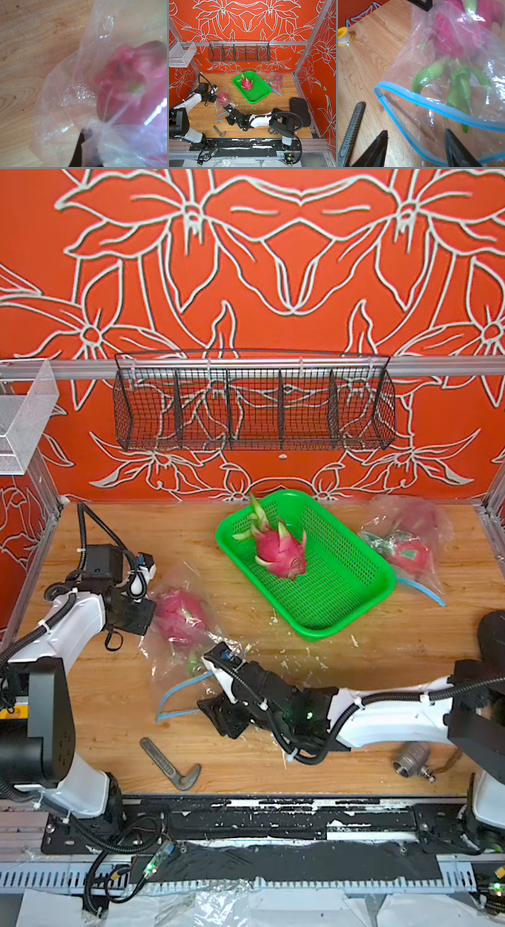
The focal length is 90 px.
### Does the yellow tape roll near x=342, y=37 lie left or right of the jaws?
left

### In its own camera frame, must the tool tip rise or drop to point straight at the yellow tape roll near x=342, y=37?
up

